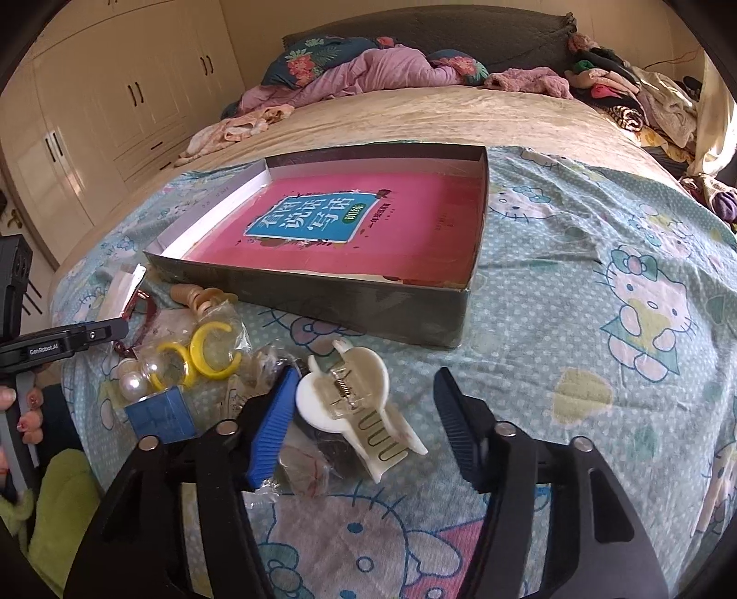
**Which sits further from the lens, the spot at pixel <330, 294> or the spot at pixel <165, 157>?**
spot at pixel <165, 157>

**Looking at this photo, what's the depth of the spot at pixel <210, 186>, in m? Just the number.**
0.445

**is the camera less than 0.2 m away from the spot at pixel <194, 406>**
Yes

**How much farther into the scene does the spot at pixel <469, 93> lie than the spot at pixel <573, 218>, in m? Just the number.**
0.613

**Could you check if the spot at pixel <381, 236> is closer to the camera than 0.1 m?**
No

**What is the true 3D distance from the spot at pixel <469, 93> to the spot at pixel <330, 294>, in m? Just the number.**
1.110

